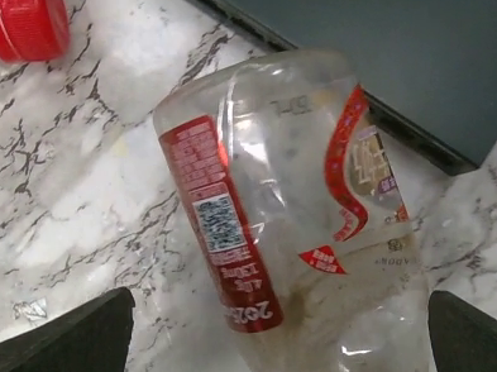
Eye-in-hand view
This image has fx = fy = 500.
The estimated length of the label @ (195, 155) is 0.055 m.
